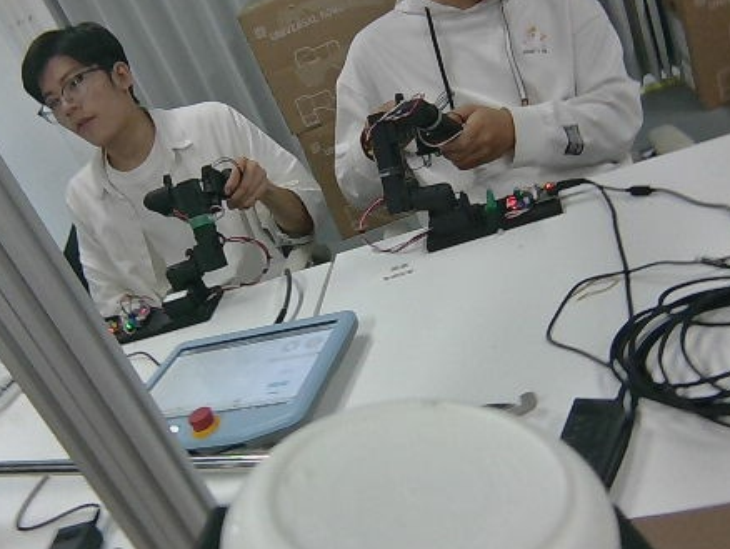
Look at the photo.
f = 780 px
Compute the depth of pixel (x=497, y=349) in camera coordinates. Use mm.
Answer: 863 mm.
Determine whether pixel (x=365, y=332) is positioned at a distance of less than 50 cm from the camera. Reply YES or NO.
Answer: NO.
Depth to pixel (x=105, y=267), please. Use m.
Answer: 1.660 m.
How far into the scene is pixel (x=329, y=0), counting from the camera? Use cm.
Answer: 275.9 cm.
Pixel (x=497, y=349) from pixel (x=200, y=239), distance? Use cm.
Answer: 53.0 cm.
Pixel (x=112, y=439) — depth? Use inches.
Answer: 19.5 in.
